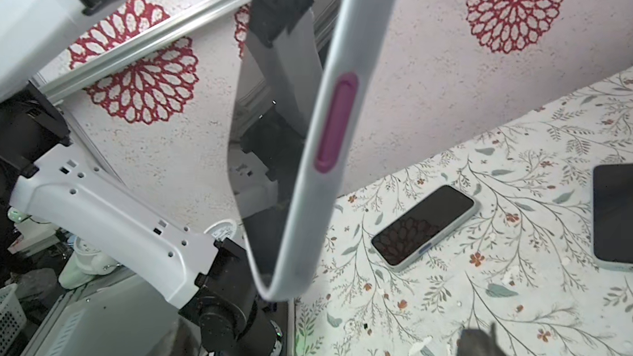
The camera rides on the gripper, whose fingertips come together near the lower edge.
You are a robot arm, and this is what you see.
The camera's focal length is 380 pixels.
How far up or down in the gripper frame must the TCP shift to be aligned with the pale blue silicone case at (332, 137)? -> Up by 4.8 centimetres
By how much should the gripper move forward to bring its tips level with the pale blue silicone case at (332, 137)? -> Roughly 1.7 centimetres
